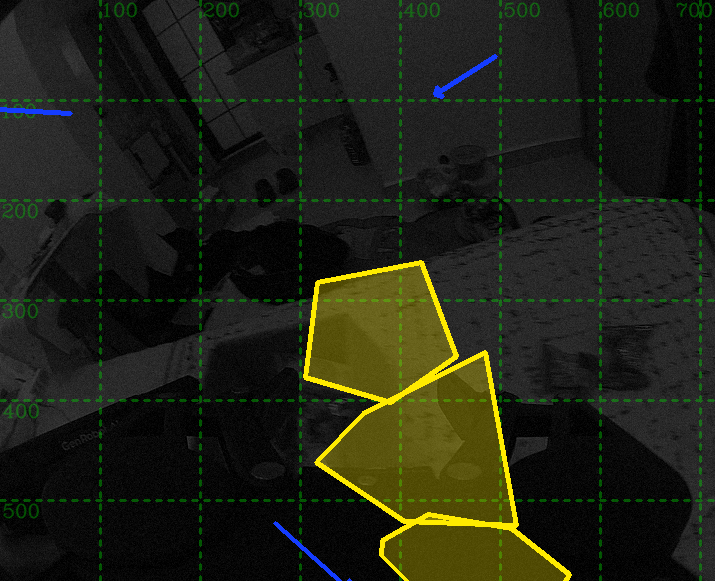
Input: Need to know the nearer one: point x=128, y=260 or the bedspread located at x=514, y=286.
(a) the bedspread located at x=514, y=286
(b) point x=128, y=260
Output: (a) the bedspread located at x=514, y=286
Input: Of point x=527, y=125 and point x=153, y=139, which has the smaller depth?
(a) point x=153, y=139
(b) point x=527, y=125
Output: (b) point x=527, y=125
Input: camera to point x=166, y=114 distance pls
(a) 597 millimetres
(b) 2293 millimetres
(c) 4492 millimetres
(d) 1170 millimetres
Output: (b) 2293 millimetres
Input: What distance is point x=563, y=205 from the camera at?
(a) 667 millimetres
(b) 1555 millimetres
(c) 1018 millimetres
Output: (c) 1018 millimetres
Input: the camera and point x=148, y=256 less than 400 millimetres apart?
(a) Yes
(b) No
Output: (b) No
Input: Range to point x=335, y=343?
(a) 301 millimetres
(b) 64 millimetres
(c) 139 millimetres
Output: (a) 301 millimetres
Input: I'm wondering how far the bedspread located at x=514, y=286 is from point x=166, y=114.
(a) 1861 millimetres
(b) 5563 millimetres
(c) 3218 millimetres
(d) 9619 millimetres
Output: (c) 3218 millimetres
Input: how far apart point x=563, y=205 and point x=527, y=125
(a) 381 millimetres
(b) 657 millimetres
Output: (a) 381 millimetres
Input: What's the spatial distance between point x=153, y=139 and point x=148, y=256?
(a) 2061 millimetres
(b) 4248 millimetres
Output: (a) 2061 millimetres
